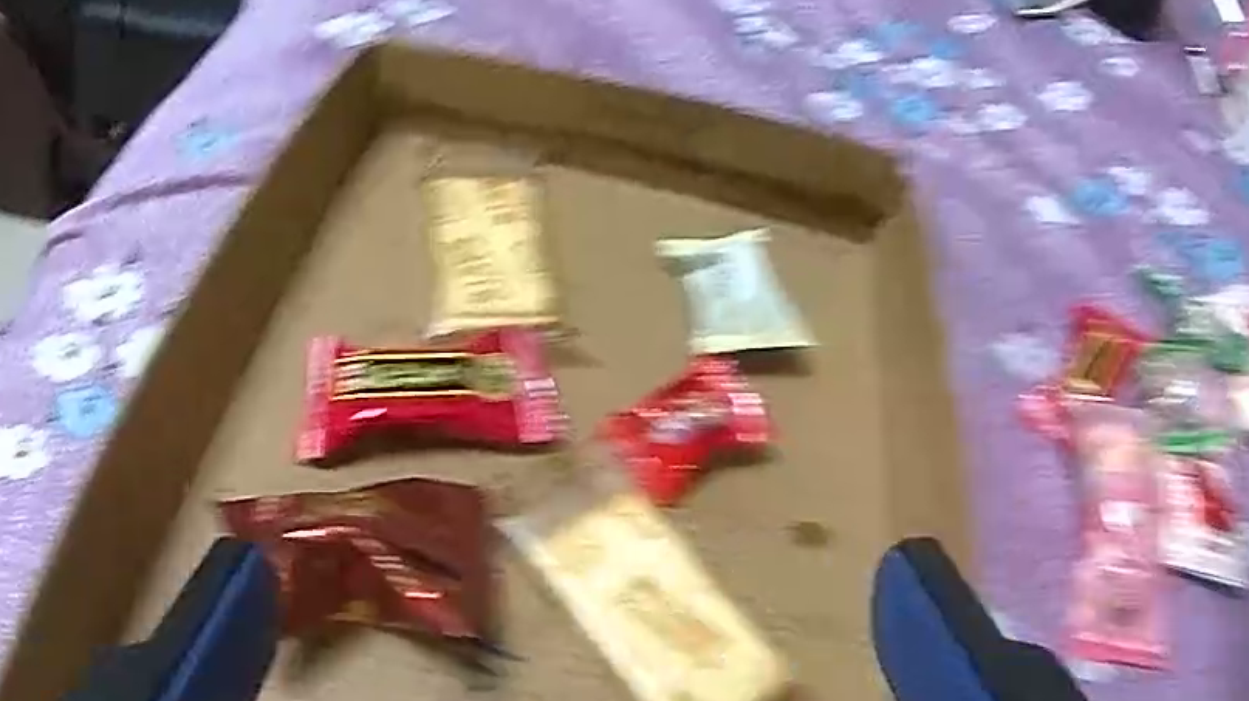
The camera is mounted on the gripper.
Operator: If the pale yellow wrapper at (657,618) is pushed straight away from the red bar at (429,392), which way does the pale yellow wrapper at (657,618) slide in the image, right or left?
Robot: right
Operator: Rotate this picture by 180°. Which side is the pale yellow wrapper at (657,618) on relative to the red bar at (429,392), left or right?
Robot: left
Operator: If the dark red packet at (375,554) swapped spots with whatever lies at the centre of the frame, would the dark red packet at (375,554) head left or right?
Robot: right
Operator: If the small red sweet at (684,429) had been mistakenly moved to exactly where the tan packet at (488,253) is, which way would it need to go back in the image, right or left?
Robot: right
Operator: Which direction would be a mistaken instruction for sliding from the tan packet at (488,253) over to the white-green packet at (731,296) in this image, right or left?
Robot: left
